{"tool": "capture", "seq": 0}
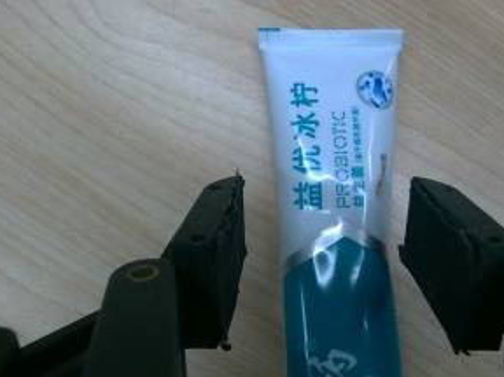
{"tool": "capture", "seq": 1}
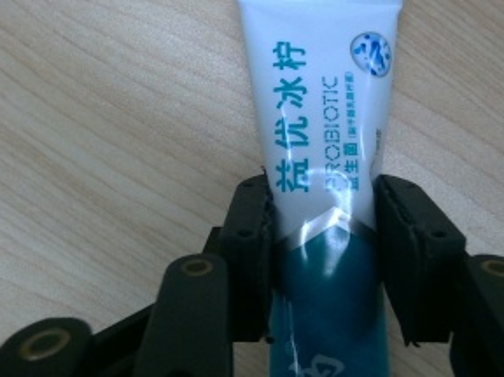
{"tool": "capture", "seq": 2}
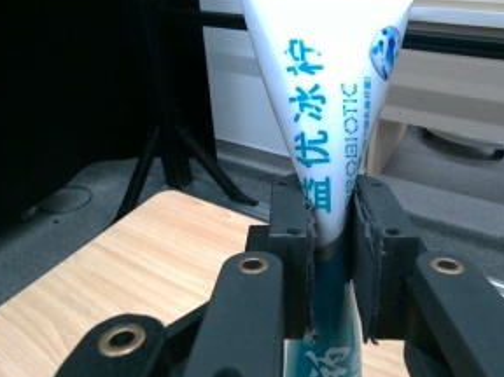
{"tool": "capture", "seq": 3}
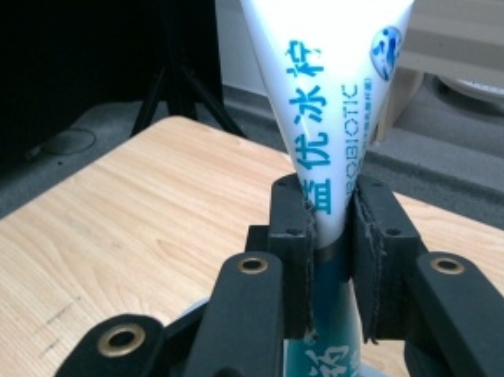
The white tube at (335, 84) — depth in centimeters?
approx. 7.8 cm
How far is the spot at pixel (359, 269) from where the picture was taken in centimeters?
approx. 8.7 cm
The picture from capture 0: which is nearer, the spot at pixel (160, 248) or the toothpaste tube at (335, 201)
the toothpaste tube at (335, 201)
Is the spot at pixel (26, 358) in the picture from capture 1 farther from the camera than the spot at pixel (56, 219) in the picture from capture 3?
no
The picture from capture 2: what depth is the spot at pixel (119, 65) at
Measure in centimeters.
approx. 147.7 cm
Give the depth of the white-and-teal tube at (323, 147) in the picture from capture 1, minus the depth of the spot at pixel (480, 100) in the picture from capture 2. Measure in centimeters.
-101.1 cm
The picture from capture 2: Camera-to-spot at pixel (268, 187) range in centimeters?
approx. 154.3 cm
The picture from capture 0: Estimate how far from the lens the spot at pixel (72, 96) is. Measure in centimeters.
approx. 13.4 cm
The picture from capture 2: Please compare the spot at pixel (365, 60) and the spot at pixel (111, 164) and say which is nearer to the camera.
the spot at pixel (365, 60)
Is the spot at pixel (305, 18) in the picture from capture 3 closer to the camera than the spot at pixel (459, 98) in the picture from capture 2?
yes
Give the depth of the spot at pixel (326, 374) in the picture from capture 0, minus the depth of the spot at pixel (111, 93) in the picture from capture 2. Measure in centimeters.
-139.2 cm
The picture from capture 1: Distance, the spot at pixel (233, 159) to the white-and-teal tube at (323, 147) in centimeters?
approx. 3.9 cm
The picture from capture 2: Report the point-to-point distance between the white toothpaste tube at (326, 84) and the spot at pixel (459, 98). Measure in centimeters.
approx. 125.3 cm
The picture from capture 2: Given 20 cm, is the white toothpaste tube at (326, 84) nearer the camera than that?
yes
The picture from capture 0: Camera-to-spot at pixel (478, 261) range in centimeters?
approx. 6.5 cm
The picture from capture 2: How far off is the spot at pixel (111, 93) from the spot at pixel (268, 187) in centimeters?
approx. 69.8 cm
